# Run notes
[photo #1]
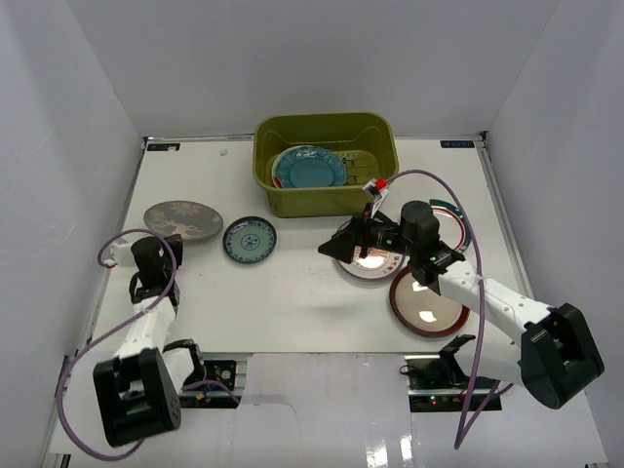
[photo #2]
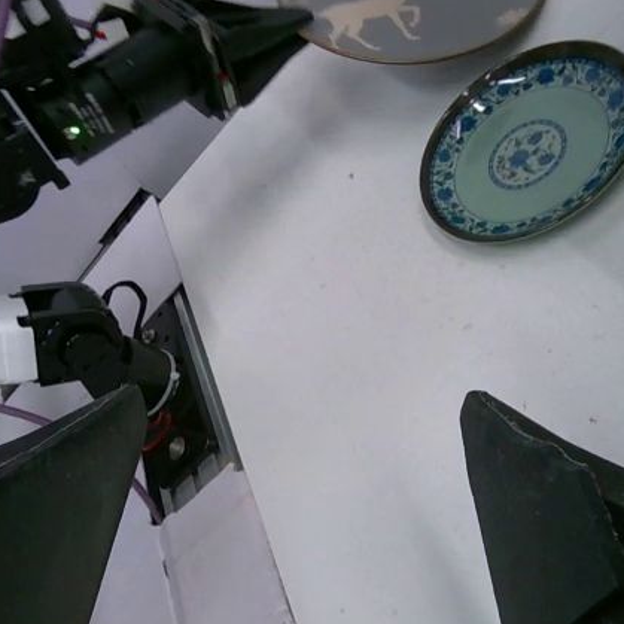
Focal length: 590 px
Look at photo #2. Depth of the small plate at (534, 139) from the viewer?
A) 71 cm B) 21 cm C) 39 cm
C)
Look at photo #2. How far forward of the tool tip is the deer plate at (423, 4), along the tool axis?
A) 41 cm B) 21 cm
A)
